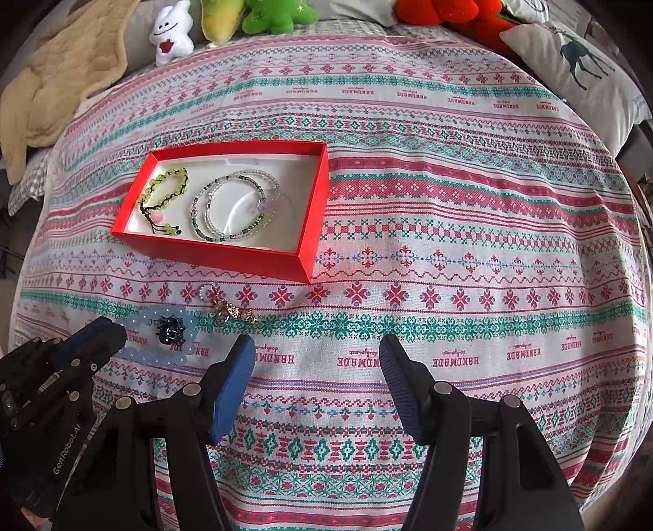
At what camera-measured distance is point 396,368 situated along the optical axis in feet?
0.284

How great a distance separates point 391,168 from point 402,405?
213mm

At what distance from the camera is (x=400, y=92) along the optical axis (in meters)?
0.261

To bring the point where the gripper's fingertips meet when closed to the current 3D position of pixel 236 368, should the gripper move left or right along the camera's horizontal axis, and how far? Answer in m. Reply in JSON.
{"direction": "left", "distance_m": 0.033}

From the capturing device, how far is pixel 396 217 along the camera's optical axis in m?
0.208

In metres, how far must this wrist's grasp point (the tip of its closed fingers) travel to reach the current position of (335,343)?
0.054

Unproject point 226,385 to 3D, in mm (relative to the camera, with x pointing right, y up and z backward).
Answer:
(-33, -38, -78)

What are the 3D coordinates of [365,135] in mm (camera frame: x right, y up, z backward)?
(52, 157, -247)

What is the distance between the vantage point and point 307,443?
0.152m

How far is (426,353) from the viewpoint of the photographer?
0.175m

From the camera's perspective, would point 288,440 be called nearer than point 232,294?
Yes

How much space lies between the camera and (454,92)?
24.9cm

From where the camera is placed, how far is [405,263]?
0.194 m

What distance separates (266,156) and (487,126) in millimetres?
294

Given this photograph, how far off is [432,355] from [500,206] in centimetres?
17.5

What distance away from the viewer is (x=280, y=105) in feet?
0.859

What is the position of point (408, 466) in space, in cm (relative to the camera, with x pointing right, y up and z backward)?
(6.8, -14.5, -14.2)

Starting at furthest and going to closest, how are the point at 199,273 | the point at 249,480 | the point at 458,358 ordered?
the point at 199,273
the point at 458,358
the point at 249,480

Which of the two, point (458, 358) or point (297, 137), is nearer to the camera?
point (458, 358)

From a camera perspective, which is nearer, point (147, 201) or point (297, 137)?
point (147, 201)

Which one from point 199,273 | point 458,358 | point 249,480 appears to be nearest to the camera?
point 249,480

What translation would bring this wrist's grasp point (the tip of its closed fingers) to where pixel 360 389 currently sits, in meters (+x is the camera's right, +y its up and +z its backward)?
(0.030, -0.048, -0.044)

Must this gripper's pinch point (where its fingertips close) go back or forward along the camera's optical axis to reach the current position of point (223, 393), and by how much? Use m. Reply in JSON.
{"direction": "back", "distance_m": 0.055}

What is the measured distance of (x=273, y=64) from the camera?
273 millimetres

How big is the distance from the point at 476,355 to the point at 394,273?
99 millimetres

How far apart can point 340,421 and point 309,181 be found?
7.21 inches

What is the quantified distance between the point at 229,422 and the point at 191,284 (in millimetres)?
170
